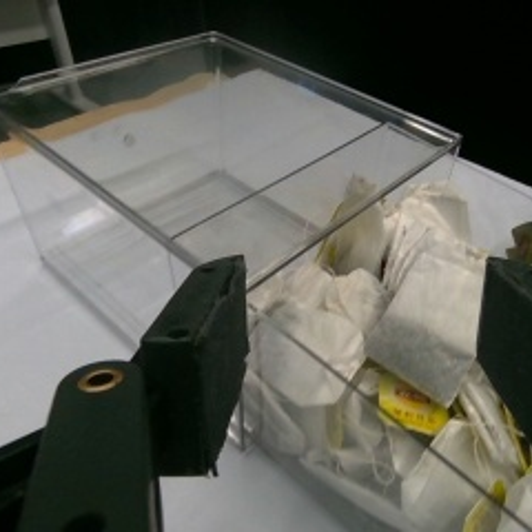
How long is the yellow tag at x=413, y=400?
Answer: 2.6 centimetres
